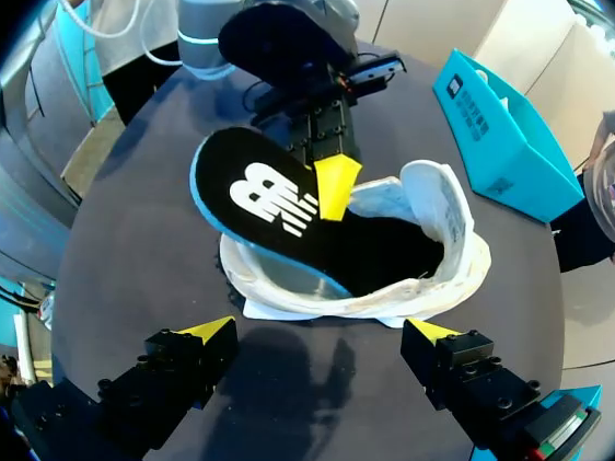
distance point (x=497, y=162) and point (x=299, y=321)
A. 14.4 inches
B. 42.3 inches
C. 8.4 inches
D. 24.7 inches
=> A
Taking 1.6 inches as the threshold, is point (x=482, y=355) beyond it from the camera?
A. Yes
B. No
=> A
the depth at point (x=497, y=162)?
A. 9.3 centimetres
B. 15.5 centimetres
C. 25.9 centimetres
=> C
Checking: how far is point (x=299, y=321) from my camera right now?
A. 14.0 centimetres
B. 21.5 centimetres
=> B
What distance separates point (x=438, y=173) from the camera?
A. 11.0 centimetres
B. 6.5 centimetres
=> A
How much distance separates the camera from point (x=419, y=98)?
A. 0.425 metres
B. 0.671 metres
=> A
